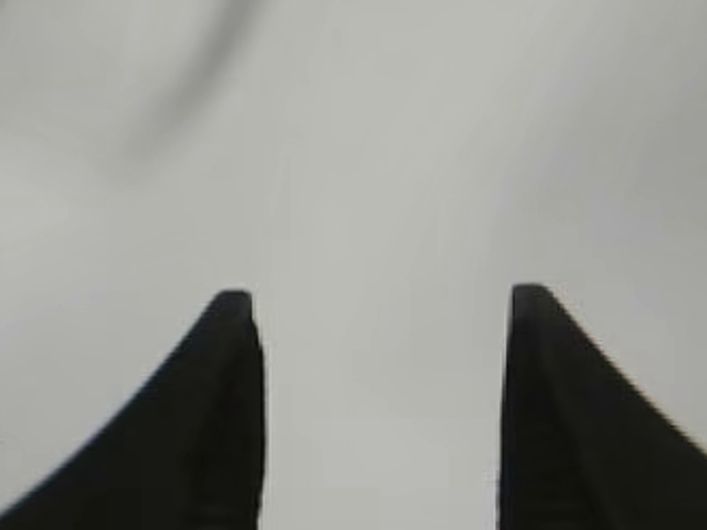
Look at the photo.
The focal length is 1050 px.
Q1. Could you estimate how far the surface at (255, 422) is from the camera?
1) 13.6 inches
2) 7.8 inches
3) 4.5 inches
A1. 3

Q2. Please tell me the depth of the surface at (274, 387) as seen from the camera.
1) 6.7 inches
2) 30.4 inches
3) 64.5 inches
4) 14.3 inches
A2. 4

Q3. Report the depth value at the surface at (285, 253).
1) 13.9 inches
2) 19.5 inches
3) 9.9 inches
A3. 1

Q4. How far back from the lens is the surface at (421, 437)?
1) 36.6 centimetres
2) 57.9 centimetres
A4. 1

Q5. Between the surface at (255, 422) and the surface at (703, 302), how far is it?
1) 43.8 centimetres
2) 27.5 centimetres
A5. 2

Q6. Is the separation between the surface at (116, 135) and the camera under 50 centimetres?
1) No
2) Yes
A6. 2

